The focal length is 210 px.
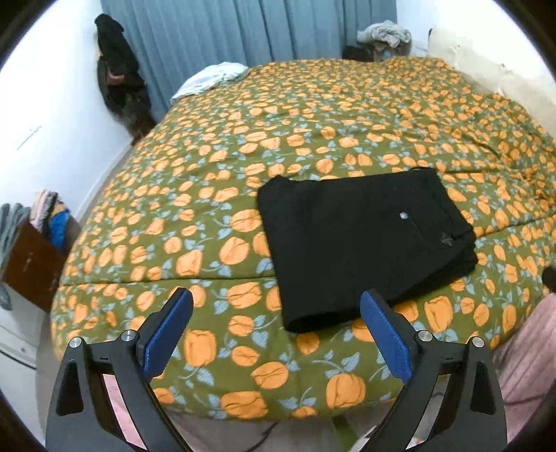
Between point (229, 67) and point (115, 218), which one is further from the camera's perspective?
point (229, 67)

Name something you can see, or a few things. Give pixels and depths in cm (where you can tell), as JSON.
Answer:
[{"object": "black pants", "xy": [361, 239], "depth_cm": 26.8}, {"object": "dark garment", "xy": [116, 83]}, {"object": "white cloth", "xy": [212, 78], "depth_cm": 104.2}, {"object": "blue curtain", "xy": [243, 31]}]

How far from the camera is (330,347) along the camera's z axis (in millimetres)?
212

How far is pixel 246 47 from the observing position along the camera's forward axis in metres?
1.63

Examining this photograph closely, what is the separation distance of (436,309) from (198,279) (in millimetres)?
337

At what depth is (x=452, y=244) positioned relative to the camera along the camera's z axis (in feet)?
0.72

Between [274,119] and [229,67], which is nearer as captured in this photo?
[274,119]

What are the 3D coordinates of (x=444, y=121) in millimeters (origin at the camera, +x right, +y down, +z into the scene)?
(620, -400, 530)

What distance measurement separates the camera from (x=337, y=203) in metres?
0.31

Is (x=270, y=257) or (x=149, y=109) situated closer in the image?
(x=270, y=257)

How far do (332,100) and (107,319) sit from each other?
0.91m

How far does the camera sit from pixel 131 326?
245 mm

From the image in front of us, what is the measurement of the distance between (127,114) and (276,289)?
2544 mm

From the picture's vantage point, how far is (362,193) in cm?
31.3

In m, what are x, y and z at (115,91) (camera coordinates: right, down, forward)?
(-1.667, -1.435, 1.399)

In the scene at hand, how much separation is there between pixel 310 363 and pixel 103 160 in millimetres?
2497

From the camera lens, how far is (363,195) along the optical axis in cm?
30.8

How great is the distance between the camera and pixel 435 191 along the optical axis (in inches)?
10.83
